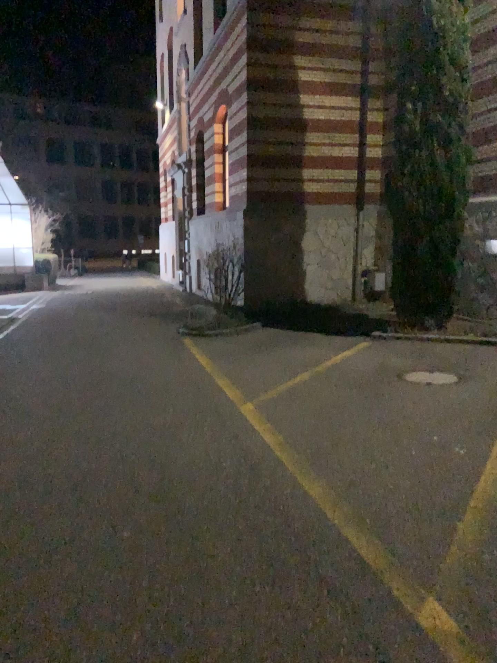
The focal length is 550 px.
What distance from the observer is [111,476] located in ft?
12.3

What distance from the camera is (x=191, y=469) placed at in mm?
3863

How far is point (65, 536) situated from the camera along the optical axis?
9.82 ft

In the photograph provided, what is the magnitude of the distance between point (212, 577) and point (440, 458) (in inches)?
79.9

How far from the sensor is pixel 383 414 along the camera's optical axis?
4918 mm

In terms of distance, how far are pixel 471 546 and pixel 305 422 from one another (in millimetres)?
2116

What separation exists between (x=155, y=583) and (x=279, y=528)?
0.77 m

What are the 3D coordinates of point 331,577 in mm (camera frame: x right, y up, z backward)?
(390, -1176, -2562)

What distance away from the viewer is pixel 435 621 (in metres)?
2.23

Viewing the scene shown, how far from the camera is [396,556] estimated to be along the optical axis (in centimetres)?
271

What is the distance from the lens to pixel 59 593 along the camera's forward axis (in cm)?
250

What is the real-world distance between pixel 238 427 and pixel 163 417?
74 centimetres

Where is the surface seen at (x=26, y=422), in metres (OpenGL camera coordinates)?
(-1.97, -0.87, -4.90)

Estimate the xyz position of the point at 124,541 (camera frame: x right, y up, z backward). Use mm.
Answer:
(-654, -1152, -2928)

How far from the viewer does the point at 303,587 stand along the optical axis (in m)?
2.49

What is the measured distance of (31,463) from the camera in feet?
13.2

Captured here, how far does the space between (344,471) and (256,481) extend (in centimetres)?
61
